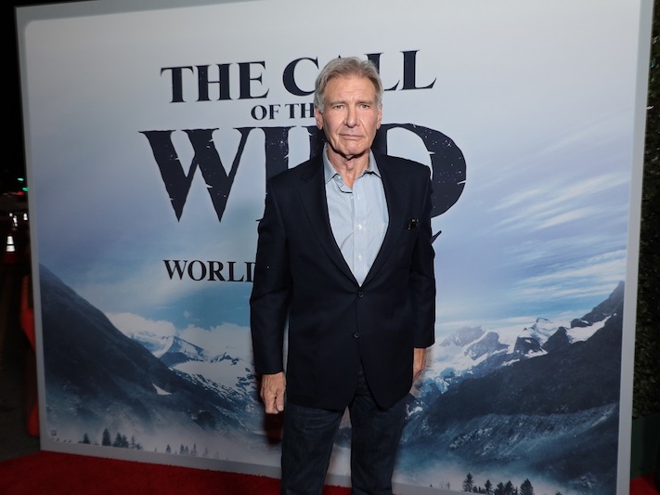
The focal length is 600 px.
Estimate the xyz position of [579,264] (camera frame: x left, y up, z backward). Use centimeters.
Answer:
(-113, -8, -267)

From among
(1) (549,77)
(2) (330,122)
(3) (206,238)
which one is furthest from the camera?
(3) (206,238)

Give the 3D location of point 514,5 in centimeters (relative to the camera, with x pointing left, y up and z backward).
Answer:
(-81, 107, -261)

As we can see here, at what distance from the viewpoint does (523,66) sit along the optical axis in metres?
2.63

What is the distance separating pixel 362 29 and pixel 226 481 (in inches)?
93.7

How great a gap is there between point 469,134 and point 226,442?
2.04m

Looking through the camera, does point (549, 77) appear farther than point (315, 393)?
Yes

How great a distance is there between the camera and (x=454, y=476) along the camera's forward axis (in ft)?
9.64

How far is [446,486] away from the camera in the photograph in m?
2.96

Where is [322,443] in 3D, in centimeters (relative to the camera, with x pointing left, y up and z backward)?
(3, -70, -213)

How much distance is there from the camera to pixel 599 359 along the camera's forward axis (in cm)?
270

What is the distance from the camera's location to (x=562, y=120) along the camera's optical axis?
2.62 m

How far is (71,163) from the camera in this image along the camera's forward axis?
3317mm

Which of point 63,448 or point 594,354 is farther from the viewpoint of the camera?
point 63,448

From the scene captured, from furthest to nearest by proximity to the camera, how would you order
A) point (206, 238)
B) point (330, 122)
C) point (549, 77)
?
point (206, 238) > point (549, 77) > point (330, 122)

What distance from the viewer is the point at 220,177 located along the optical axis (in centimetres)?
305

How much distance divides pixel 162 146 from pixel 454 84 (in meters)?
1.52

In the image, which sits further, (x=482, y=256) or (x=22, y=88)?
(x=22, y=88)

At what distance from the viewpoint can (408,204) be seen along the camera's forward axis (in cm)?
208

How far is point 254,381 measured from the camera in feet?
10.3

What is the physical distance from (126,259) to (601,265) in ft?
7.91

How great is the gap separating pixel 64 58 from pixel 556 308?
9.37 feet

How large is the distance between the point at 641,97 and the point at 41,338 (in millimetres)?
3374
